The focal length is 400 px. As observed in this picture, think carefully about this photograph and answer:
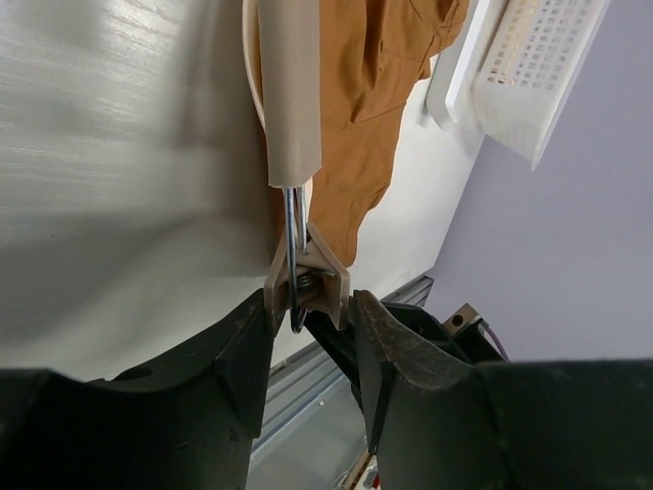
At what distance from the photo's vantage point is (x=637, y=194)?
684mm

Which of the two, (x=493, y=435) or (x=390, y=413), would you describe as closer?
(x=493, y=435)

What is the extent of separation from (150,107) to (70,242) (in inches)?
2.07

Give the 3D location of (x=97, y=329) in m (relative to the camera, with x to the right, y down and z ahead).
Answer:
(-0.090, 0.030, 0.153)

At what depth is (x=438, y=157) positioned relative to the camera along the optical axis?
19.87 inches

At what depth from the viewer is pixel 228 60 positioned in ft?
0.52

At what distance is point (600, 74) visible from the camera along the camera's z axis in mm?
694

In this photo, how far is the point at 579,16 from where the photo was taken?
1.415 feet

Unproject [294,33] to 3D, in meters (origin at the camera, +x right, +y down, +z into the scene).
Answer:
(-0.009, -0.054, 0.098)

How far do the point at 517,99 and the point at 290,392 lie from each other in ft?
1.38

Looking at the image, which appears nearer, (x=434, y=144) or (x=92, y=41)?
(x=92, y=41)

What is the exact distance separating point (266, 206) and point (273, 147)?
113mm

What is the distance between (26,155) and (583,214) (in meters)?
0.82

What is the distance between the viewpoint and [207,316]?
0.21 m

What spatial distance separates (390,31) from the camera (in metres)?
0.24

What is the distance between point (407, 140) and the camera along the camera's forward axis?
0.38 metres

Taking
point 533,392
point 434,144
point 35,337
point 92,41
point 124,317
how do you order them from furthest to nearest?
point 434,144
point 124,317
point 35,337
point 92,41
point 533,392

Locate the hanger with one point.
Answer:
[291, 92]
